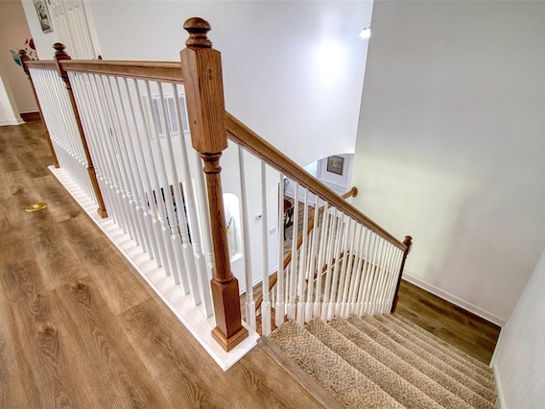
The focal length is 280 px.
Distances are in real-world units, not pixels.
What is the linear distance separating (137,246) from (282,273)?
94 cm

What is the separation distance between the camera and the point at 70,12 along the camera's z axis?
9.58ft

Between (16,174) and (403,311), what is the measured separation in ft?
15.3

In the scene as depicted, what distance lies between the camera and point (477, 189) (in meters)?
3.11

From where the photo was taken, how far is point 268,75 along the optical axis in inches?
163

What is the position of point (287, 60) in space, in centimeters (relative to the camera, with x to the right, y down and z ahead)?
(23, -221, 432)

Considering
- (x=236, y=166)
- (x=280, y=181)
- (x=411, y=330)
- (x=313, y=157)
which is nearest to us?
(x=280, y=181)

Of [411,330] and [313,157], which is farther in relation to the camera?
[313,157]

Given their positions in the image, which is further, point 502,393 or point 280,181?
point 502,393

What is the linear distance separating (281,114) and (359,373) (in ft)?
13.0

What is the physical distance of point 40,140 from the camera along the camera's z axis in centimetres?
408

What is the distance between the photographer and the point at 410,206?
3732 mm

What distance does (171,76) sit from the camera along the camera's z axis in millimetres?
830

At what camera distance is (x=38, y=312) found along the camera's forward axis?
1311 mm

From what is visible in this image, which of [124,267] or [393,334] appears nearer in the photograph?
[124,267]

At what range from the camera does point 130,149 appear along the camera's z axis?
4.14 feet

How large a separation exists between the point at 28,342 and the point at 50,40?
4004mm

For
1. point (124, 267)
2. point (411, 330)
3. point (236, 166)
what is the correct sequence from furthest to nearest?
point (236, 166), point (411, 330), point (124, 267)

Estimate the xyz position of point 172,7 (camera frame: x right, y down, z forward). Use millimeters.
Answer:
(-1097, -2161, 3098)

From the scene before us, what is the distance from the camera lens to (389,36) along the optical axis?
3299mm

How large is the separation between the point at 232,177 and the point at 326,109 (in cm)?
243

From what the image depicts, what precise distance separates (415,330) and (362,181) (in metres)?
2.07

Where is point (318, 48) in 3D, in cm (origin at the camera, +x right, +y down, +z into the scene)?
(76, -259, 467)
